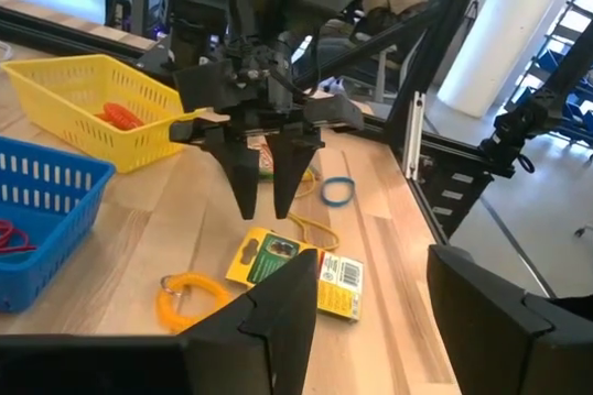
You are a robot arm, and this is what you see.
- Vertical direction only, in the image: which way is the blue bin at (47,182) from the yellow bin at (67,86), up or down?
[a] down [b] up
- a
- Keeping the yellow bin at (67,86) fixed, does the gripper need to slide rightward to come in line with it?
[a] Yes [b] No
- b
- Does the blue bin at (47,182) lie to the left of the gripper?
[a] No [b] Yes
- b
